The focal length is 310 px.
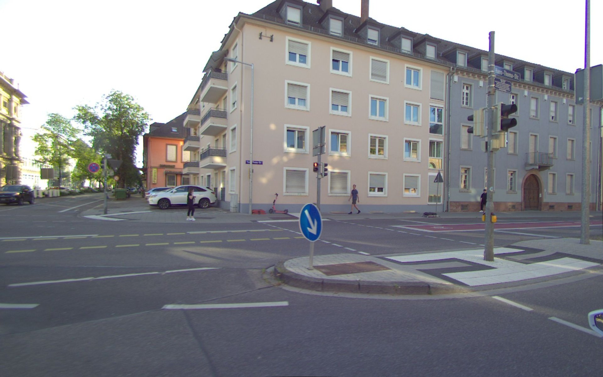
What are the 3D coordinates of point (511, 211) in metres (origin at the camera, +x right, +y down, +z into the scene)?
(17.03, 1.68, 25.36)

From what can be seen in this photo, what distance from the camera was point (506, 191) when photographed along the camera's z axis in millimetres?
28176

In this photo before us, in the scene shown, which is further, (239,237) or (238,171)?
(238,171)

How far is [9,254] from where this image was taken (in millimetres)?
6498

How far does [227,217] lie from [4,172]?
5433 cm

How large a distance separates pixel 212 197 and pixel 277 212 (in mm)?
7142

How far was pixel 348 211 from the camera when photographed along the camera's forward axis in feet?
68.0

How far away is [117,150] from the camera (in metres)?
41.2

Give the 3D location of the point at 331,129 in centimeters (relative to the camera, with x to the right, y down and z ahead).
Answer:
(186, -398, 2092)

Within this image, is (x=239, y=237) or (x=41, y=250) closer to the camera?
(x=41, y=250)

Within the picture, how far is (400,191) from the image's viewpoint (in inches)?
923

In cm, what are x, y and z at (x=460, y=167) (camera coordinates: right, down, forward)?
(1336, -189, 2633)

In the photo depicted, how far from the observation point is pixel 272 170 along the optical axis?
19.3 metres

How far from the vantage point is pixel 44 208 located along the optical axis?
68.6 ft

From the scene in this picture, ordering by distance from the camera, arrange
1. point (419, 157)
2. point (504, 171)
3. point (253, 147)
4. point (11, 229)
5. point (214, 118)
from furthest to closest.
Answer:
point (504, 171) → point (419, 157) → point (214, 118) → point (253, 147) → point (11, 229)

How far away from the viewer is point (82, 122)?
3895cm

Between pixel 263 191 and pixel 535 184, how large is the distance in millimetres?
27332

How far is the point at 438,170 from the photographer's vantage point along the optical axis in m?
25.0

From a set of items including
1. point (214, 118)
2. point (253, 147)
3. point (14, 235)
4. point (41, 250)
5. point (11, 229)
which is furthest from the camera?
point (214, 118)

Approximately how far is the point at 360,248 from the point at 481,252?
260 centimetres

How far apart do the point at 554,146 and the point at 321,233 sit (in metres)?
36.3

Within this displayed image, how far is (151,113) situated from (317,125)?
32.5 m
